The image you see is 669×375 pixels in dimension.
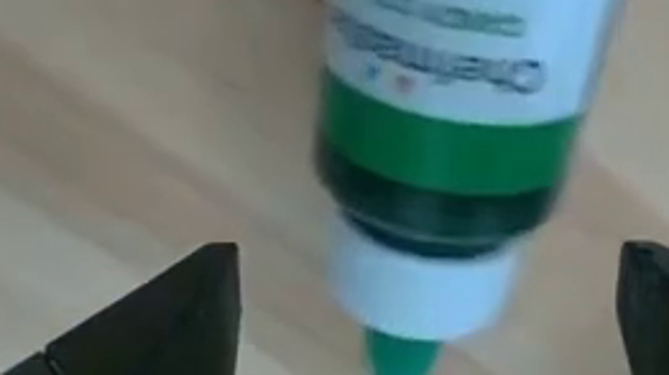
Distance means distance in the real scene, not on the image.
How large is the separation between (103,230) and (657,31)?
98mm

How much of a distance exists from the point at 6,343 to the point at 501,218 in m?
0.112

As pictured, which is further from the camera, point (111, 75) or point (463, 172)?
point (111, 75)

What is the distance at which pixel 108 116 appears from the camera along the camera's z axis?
137mm

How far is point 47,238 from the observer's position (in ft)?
0.500

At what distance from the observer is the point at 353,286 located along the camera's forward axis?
4.44 inches

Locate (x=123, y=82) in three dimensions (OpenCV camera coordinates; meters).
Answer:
(-0.033, -0.017, 0.134)

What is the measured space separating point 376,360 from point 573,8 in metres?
0.062

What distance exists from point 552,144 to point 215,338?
0.144ft

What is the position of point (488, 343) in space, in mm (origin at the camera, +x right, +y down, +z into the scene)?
(28, 28, 153)

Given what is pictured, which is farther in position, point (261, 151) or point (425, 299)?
point (261, 151)

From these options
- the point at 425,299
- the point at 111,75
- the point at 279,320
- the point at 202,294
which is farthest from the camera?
the point at 279,320

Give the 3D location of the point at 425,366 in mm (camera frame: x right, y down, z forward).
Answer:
(14, 26, 125)

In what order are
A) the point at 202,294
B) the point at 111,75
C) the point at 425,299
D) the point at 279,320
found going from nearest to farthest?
the point at 202,294, the point at 425,299, the point at 111,75, the point at 279,320

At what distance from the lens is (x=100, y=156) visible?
5.58 inches

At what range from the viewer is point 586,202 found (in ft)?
0.442

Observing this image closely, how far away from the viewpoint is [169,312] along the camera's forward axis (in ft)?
0.273

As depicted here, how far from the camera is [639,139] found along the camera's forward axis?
0.418ft

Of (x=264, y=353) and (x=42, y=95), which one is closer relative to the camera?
(x=42, y=95)

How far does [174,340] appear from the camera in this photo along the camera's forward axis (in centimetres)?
7.8

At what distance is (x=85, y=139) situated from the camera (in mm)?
140

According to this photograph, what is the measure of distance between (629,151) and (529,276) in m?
0.029
